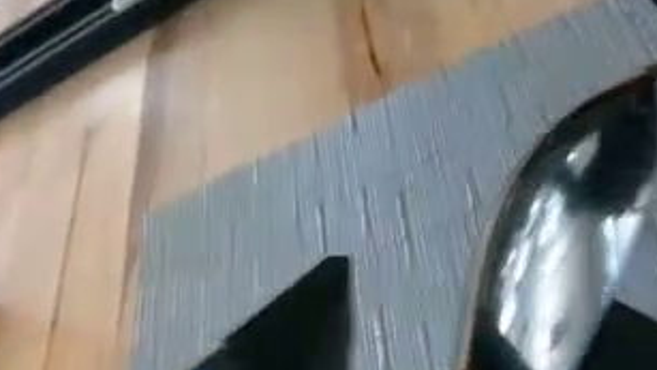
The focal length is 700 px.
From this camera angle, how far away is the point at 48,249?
37.7cm

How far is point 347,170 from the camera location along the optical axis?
283mm

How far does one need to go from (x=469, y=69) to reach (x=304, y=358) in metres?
0.218

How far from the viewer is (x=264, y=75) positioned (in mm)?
346

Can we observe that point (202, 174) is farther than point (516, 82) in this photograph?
Yes

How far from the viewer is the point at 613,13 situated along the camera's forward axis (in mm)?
246

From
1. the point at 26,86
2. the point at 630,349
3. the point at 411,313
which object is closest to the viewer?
the point at 630,349

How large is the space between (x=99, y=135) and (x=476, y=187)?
0.805ft

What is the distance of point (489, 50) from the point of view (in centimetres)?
27.2

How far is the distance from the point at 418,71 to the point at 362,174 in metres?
0.050

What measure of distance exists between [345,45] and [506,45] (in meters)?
0.082

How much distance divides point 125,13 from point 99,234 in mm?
150

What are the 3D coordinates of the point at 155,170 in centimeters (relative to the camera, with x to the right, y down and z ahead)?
(-8.8, -0.8, 35.9)

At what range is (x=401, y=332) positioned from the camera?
0.233 metres

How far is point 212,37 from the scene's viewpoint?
1.282 ft

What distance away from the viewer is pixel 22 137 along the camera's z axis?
45.7 cm

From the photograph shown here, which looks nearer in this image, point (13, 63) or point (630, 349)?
point (630, 349)

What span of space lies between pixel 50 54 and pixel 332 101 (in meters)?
0.243

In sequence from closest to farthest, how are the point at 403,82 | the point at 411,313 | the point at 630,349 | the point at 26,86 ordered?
the point at 630,349 → the point at 411,313 → the point at 403,82 → the point at 26,86

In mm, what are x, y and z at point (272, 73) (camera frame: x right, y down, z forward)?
(-27, -55, 342)

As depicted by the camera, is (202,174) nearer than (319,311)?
No

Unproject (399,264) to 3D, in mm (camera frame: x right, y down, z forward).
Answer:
(25, 28, 247)

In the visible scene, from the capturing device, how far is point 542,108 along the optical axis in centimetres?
24.4
